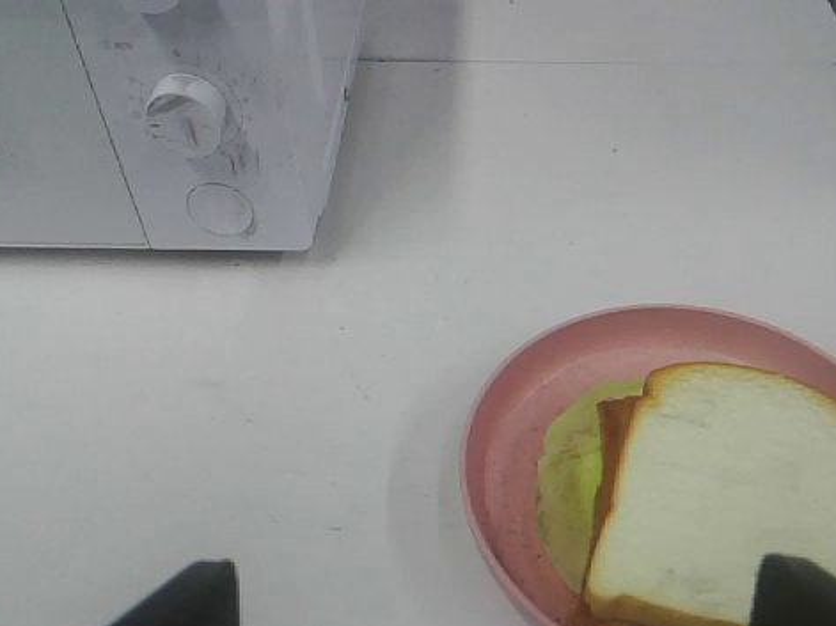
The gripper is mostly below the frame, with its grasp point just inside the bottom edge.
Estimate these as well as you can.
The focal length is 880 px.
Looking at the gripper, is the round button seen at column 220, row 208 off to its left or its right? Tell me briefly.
Left, that's it.
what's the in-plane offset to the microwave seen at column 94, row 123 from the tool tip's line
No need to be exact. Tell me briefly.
Translate 19 cm left and 4 cm up.
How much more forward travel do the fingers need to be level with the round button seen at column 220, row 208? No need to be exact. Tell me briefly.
About 40 cm, forward only.
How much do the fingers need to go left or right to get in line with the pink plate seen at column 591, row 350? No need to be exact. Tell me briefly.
About 6 cm right, I think.
